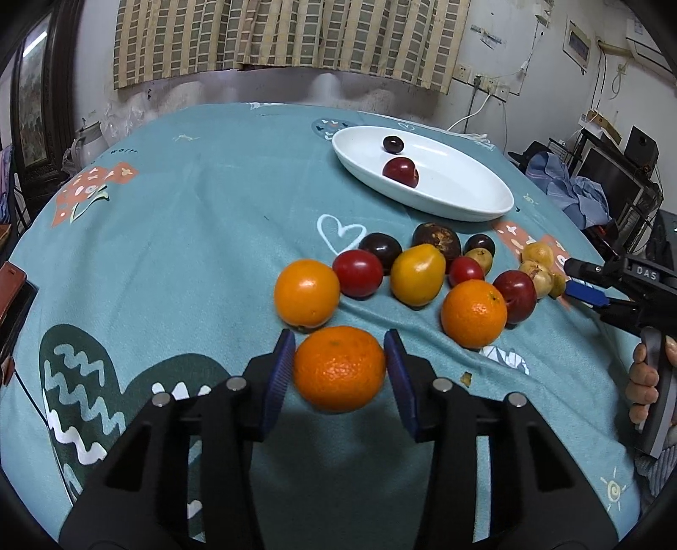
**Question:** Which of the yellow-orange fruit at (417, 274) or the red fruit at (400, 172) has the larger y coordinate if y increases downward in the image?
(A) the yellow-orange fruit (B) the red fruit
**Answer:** (A) the yellow-orange fruit

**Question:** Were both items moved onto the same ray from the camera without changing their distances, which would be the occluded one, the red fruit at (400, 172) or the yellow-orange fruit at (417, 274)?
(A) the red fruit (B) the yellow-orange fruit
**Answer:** (A) the red fruit

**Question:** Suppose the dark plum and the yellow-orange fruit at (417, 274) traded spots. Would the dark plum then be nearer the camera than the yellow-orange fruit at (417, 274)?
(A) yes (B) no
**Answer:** (A) yes

